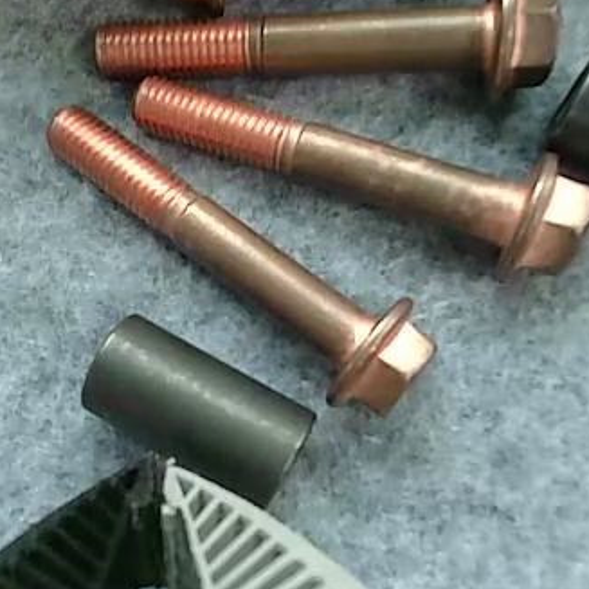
**Question:** How far do you reckon the bolt at pixel x=233, y=262 is from the black sleeve at pixel x=197, y=413? Reply in plain English.
**Answer:** Roughly 2.6 cm.

**Question:** how long is the black sleeve at pixel x=197, y=413 actually, not in the image
Reply in plain English.
**Answer:** close to 3.4 cm

**Question:** For a two-finger grasp, how wide is the black sleeve at pixel x=197, y=413? Reply in plain English.
**Answer:** Maybe 1.7 cm.

**Question:** Camera distance of the black sleeve at pixel x=197, y=413? Reply in plain English.
**Answer:** That's 12.3 cm.

**Question:** The bolt at pixel x=233, y=262 — depth? Reply in plain English.
**Answer:** 13.2 cm, roughly.

